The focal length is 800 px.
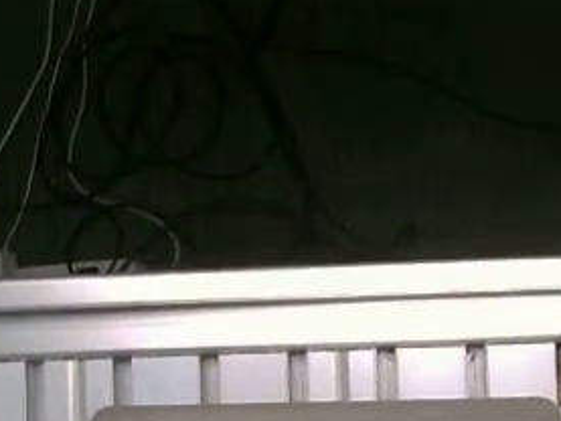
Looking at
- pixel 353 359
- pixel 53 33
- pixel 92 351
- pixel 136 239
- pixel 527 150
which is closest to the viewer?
pixel 353 359

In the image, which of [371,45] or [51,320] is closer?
[51,320]

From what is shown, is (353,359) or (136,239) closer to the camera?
(353,359)

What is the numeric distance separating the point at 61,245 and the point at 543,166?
736 millimetres

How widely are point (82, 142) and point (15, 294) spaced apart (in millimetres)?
958

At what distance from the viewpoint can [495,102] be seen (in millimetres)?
1194

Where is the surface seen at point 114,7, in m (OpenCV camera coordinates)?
(-0.247, -0.306, 1.342)

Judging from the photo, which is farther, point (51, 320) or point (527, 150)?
point (527, 150)

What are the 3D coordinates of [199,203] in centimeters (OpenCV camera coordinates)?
(-11.8, -0.8, 125.8)

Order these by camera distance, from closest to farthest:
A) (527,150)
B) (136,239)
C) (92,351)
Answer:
(92,351), (527,150), (136,239)

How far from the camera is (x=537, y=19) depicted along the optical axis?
1202 millimetres

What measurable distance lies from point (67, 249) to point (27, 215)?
0.276 ft

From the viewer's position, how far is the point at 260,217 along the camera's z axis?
1234 millimetres

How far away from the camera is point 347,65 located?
1247 mm

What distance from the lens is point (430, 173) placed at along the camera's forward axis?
119.3cm

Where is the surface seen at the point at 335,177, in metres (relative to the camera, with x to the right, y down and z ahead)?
(0.083, -0.049, 1.221)

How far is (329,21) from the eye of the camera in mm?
1264

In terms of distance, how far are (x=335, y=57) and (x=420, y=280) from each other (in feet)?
3.075

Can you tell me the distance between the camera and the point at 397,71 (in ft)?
4.034

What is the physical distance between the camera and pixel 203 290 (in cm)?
36.9

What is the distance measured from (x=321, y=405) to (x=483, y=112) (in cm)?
92.7

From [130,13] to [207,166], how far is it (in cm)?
27.0

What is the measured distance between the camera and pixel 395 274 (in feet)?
1.163
